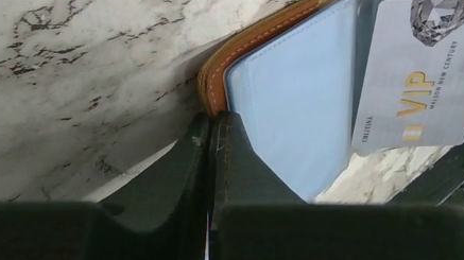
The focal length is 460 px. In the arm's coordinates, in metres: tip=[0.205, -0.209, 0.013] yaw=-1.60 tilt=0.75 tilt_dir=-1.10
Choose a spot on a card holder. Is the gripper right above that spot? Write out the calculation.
Card holder: pixel (293, 83)
Going straight down, the gripper lands at: (203, 113)
Gap right in the image ≈ 0.033 m
Gap up in the image ≈ 0.003 m
Image right, in the arm's axes = (cos(yaw), sin(yaw)) = (cos(-1.60), sin(-1.60)) = (-0.029, -1.000)
Image up, in the arm's axes = (-sin(yaw), cos(yaw)) = (1.000, -0.029)
Move = gap right × image right + gap up × image up = 0.033 × (-0.029, -1.000) + 0.003 × (1.000, -0.029) = (0.002, -0.033) m
Target = tip + move = (0.205, -0.209) + (0.002, -0.033) = (0.207, -0.242) m
Distance to move = √(0.002² + (-0.033)²) = 0.033 m
Lined up (within 0.02 m)? 0.033 ≥ 0.02, so no
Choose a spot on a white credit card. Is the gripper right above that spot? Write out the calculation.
White credit card: pixel (436, 33)
Going straight down, the gripper lands at: (203, 113)
Gap right in the image ≈ 0.089 m
Gap up in the image ≈ 0.013 m
Image right, in the arm's axes = (cos(yaw), sin(yaw)) = (cos(-1.60), sin(-1.60)) = (-0.029, -1.000)
Image up, in the arm's axes = (-sin(yaw), cos(yaw)) = (1.000, -0.029)
Move = gap right × image right + gap up × image up = 0.089 × (-0.029, -1.000) + 0.013 × (1.000, -0.029) = (0.010, -0.089) m
Target = tip + move = (0.205, -0.209) + (0.010, -0.089) = (0.215, -0.298) m
Distance to move = √(0.010² + (-0.089)²) = 0.090 m
Lined up (within 0.02 m)? 0.090 ≥ 0.02, so no
